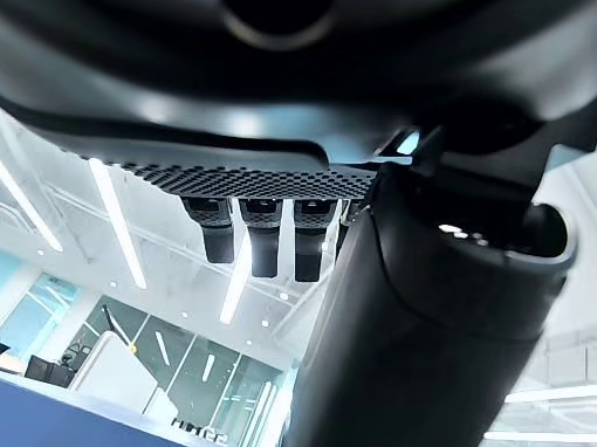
point [286, 438] observed depth: 2.9 inches
point [167, 165] observed depth: 2.8 inches
point [118, 435] observed depth: 6.5 inches
